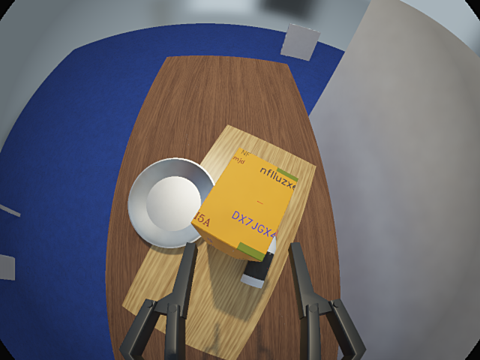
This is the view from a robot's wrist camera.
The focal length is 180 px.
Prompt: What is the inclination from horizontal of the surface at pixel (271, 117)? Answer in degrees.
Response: 0

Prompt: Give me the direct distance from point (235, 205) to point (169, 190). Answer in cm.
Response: 27.1

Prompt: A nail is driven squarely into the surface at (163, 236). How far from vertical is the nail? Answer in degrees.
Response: 29

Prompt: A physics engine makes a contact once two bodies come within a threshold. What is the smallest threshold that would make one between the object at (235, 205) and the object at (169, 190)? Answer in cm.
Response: 0.8

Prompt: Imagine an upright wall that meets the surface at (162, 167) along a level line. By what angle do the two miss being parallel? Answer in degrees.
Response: 58

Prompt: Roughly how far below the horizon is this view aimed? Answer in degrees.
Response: 65

